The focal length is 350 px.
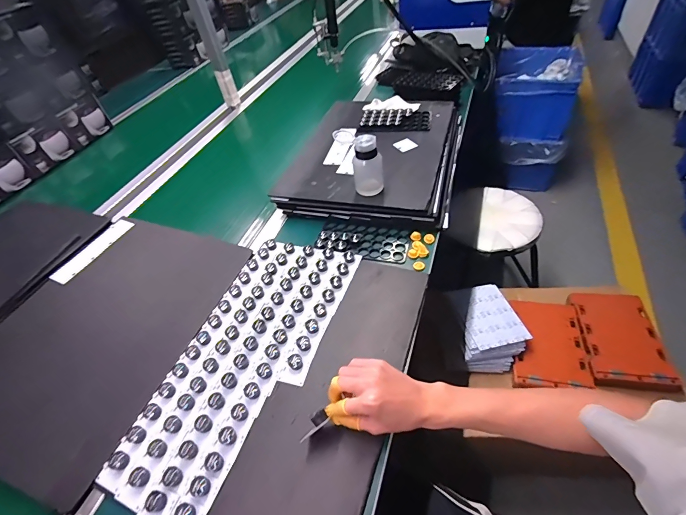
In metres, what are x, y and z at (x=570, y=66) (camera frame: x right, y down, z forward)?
(0.952, -0.800, 1.474)

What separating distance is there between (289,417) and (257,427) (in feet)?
0.15

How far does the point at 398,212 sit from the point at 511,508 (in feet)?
2.80

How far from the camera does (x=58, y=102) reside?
1093 mm

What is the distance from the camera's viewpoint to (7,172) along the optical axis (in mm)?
1011

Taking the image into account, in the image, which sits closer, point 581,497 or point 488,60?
point 581,497

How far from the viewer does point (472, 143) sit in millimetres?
1675

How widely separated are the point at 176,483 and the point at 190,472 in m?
0.02

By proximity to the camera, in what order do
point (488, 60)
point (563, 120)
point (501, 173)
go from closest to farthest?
point (488, 60)
point (563, 120)
point (501, 173)

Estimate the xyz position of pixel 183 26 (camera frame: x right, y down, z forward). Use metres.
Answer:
(-0.686, -0.992, 1.513)

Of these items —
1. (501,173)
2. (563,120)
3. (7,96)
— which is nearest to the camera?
(7,96)

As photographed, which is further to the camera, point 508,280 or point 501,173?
point 501,173

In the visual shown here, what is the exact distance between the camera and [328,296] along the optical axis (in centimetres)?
63.6

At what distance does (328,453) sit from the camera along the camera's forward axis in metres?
0.48

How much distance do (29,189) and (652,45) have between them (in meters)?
2.86

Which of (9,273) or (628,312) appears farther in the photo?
(628,312)

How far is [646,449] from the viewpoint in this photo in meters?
0.28

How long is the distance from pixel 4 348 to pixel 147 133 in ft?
3.33

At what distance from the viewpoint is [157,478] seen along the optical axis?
47.0cm

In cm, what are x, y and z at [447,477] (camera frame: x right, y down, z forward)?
(29.1, 61.3, 98.2)

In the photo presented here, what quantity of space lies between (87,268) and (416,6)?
1.34 metres

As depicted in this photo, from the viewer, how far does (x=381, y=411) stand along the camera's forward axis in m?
0.42

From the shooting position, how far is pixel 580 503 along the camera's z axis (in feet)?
2.95
